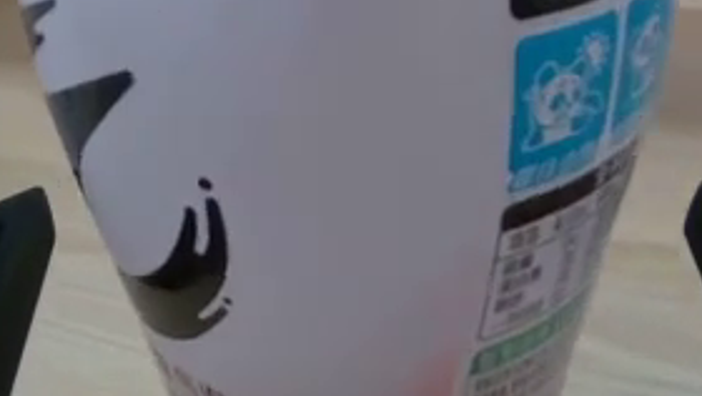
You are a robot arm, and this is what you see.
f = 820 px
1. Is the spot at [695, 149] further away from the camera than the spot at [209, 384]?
Yes.
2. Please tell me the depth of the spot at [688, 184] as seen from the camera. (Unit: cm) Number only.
30.5
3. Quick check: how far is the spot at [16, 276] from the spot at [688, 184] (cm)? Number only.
26.2
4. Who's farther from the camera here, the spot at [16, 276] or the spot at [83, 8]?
spot at [16, 276]
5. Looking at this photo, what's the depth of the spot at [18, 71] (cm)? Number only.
44.0
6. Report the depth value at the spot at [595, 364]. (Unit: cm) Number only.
23.8
